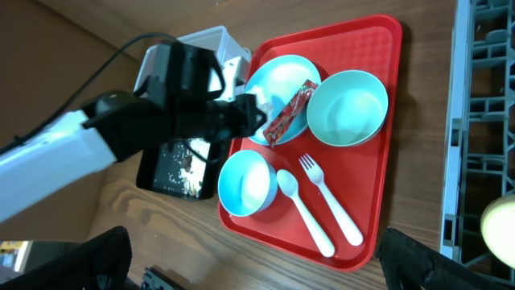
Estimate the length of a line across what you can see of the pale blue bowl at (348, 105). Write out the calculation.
Physical size ≈ 11.6 cm
Opposite edges: (347, 71), (347, 146)
Size in the image = 146 − 71 = 75 px
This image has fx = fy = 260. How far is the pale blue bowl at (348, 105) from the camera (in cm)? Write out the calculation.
Distance from the camera = focal length × physical size / size in the image = 260 × 11.6 / 75 = 40.2 cm
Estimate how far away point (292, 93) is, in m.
0.505
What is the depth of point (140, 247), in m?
0.680
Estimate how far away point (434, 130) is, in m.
0.353
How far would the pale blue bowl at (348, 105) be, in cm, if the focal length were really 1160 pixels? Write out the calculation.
Distance from the camera = focal length × physical size / size in the image = 1160 × 11.6 / 75 = 179.4 cm
